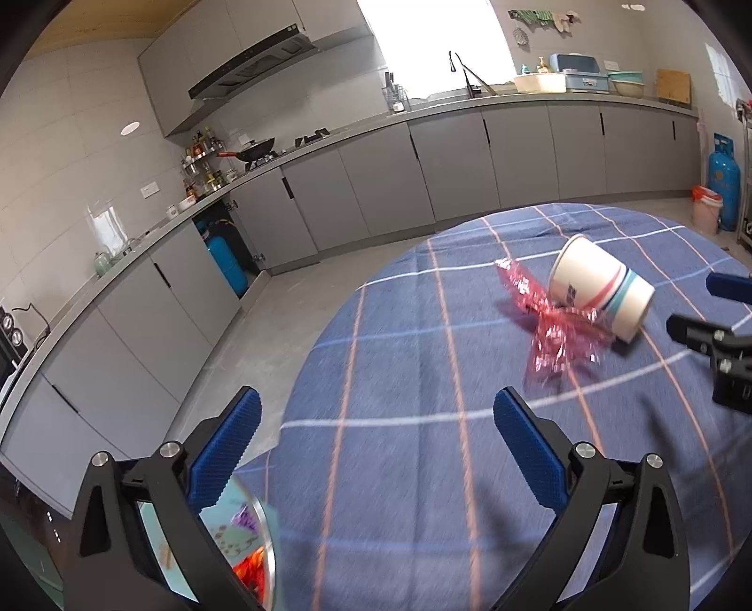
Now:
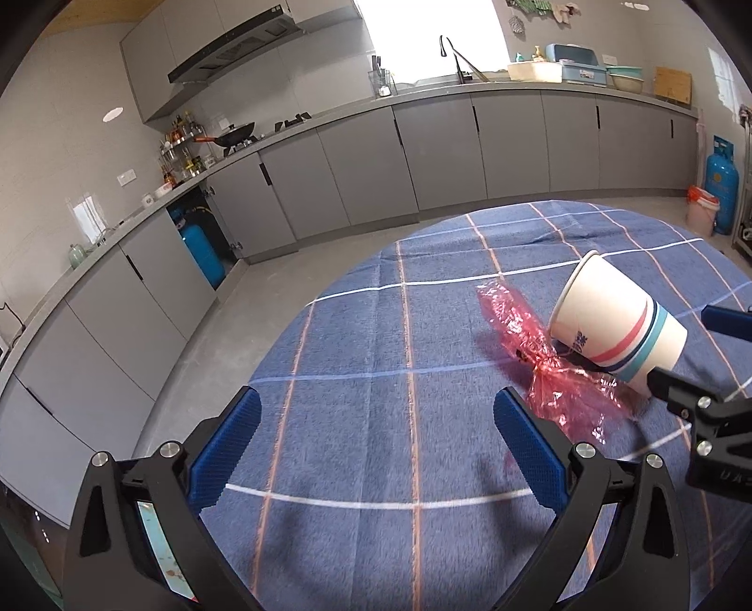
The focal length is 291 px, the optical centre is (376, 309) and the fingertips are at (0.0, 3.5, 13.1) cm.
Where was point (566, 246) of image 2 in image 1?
[563, 237]
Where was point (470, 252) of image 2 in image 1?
[487, 244]
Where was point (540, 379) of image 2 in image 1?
[544, 319]
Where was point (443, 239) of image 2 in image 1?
[465, 236]
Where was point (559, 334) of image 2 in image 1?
[556, 292]
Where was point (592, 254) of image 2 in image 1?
[578, 237]
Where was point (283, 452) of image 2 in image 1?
[352, 390]
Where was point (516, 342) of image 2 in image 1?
[525, 299]
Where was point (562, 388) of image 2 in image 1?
[561, 325]
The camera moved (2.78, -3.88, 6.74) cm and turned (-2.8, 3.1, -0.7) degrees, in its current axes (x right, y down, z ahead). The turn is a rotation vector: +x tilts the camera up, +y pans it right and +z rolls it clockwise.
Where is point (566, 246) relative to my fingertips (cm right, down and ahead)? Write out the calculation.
Same point in image 1: (563, 237)
Lens distortion: too large to triangulate
Depth ~ 24.9 cm
Right of the camera ~ 19.6 cm
Down from the camera ~ -6.5 cm
From the fingertips = (right, down, depth) - fingertips = (19.6, -6.5, 24.9) - (0.0, 3.5, 13.1) = (19.6, -10.0, 11.8) cm
If I closed now, would that point be between the fingertips? no
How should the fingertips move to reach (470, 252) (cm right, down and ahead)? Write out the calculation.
Same point in image 1: (487, 244)
Lens distortion: too large to triangulate
Depth ~ 27.8 cm
Right of the camera ~ 9.4 cm
Down from the camera ~ -5.7 cm
From the fingertips = (right, down, depth) - fingertips = (9.4, -5.7, 27.8) - (0.0, 3.5, 13.1) = (9.4, -9.2, 14.7) cm
If I closed now, would that point be between the fingertips? no
